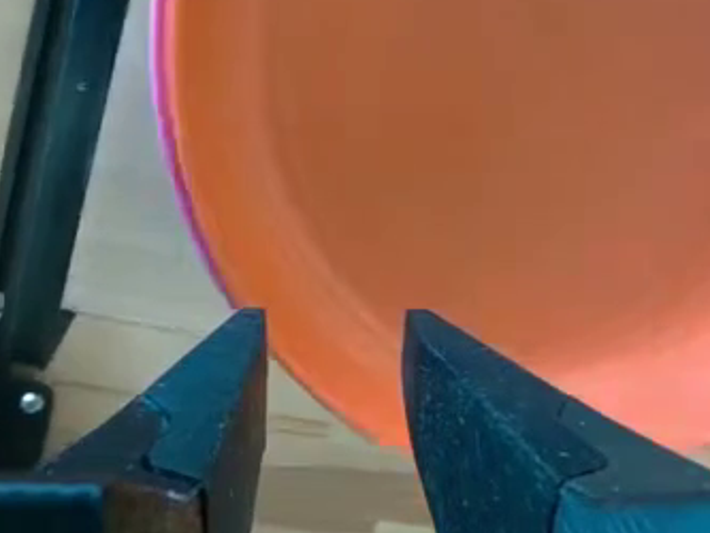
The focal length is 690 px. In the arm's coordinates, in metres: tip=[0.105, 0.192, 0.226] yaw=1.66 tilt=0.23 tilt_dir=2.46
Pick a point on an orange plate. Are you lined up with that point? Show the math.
Orange plate: pixel (568, 54)
Going straight down, the gripper lands at: (226, 170)
Offset right in the image ≈ 0.076 m
Offset up in the image ≈ 0.048 m
Image right, in the arm's axes = (cos(yaw), sin(yaw)) = (cos(1.66), sin(1.66)) = (-0.089, 0.996)
Image up, in the arm's axes = (-sin(yaw), cos(yaw)) = (-0.996, -0.089)
Move = offset right * image right + offset up * image up = 0.076 * (-0.089, 0.996) + 0.048 * (-0.996, -0.089) = (-0.055, 0.071) m
Goal = tip + move = (0.105, 0.192) + (-0.055, 0.071) = (0.050, 0.263) m
Length of the move = sqrt((-0.055)^2 + 0.071^2) = 0.090 m
Lined up (within 0.02 m)? 0.090 >= 0.02, so no
